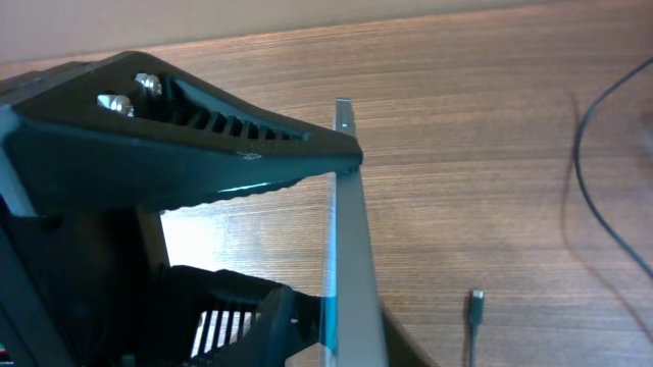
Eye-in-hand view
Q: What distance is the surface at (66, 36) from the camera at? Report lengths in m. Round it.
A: I'd say 0.51 m.
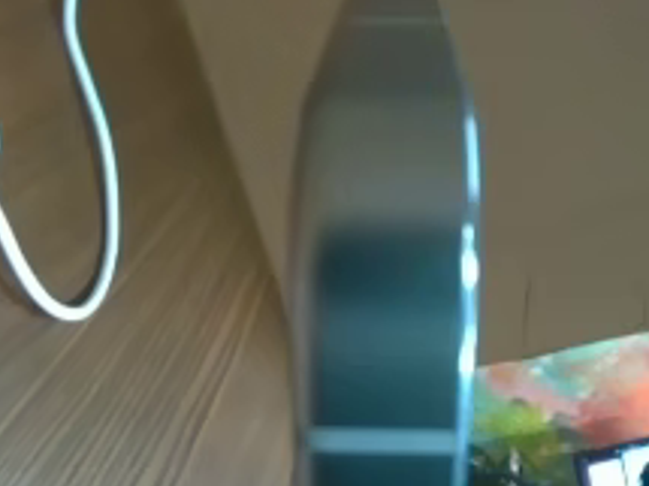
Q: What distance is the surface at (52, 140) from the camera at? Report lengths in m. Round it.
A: I'd say 0.61 m.
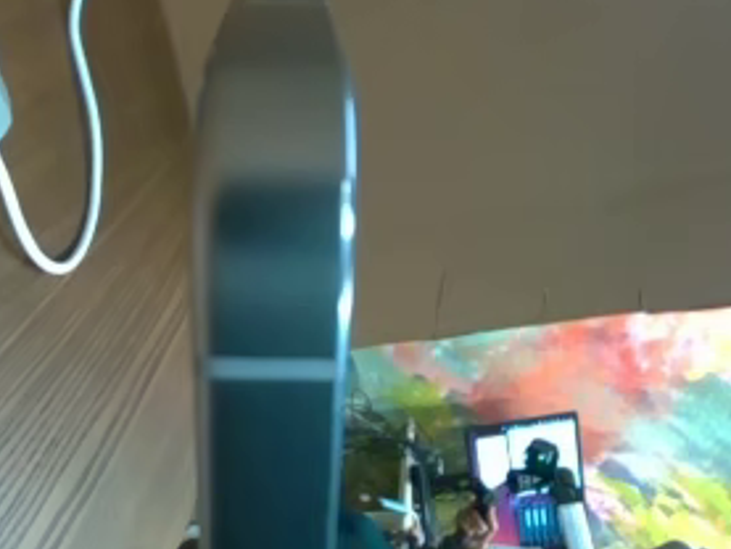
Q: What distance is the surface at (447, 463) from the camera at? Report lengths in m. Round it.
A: I'd say 2.62 m.
